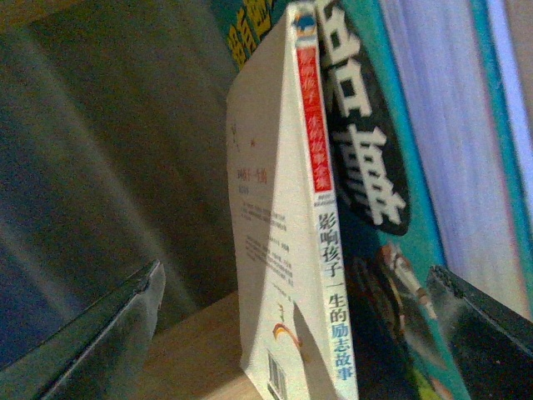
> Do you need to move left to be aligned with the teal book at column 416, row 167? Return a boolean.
false
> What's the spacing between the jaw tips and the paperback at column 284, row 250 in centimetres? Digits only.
4.8
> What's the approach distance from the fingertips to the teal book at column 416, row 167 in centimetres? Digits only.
1.1
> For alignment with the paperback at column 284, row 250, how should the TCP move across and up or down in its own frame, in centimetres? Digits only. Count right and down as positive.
(-0.1, 2.3)
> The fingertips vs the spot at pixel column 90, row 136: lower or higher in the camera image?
lower
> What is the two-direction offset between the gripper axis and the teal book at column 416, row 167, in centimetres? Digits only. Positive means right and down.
(3.5, -3.1)
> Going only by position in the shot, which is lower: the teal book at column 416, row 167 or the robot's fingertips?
the robot's fingertips
